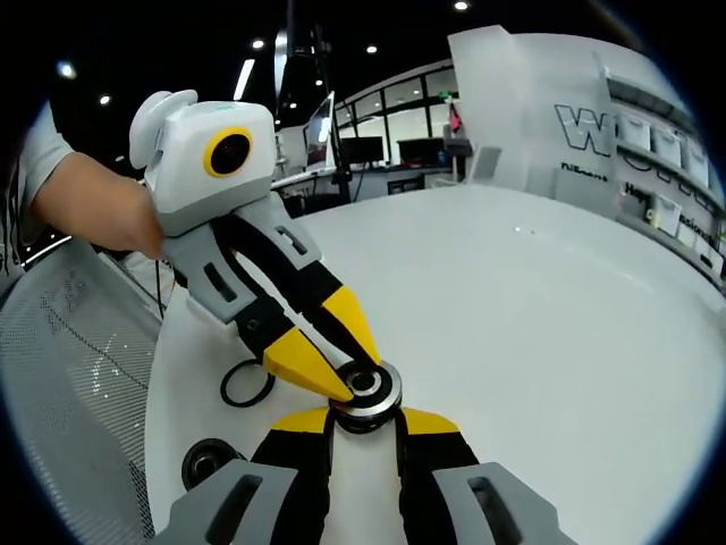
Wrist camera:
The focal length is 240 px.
nearest to cam (pixel (458, 357)|pixel (530, 173))	pixel (458, 357)
farther from viewpoint pixel (355, 98) vs pixel (226, 450)	pixel (355, 98)
pixel (459, 227) ↔ pixel (372, 378) distance	35.9 cm
closest to lens, pixel (372, 378) or pixel (459, 227)	pixel (372, 378)
